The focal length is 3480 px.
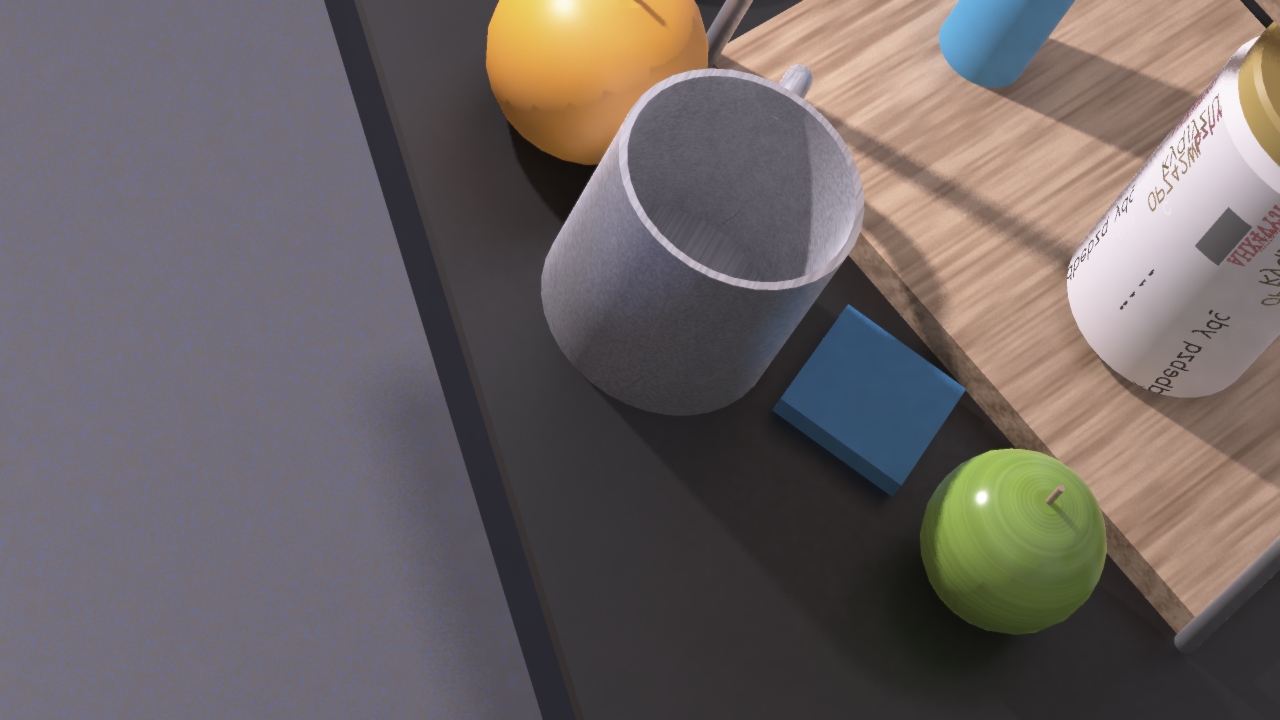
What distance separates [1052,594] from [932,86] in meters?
0.231

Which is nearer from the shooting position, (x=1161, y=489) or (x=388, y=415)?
(x=1161, y=489)

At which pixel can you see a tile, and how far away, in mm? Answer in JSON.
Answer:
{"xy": [869, 400], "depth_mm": 1243}

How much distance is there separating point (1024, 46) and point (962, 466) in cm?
19.0

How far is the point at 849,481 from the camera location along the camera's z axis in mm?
1233

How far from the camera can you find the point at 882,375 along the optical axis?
4.102 feet

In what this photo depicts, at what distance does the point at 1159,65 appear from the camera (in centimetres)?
136.4

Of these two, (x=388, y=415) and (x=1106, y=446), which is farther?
(x=388, y=415)

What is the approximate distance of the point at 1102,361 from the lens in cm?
128.0

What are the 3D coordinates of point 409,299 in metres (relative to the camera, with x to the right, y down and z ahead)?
(-0.144, -0.038, 2.174)

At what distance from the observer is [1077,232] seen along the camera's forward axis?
130.7cm

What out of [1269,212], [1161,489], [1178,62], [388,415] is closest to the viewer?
[1269,212]

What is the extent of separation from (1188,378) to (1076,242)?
2.92 inches

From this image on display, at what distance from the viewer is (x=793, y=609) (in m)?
1.198

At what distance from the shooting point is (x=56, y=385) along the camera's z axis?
2.062 meters

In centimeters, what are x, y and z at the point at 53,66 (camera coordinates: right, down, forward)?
(-36.6, -18.3, 217.5)

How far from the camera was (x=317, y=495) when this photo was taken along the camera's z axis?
2082mm

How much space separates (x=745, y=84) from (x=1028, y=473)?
6.49 inches
